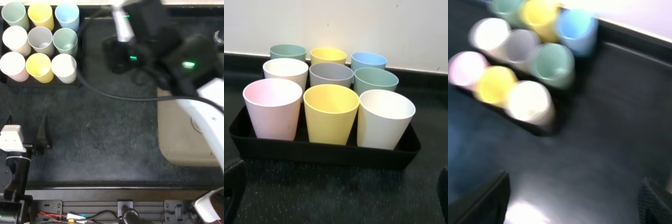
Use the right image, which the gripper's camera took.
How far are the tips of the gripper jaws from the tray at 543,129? 32.8 centimeters.
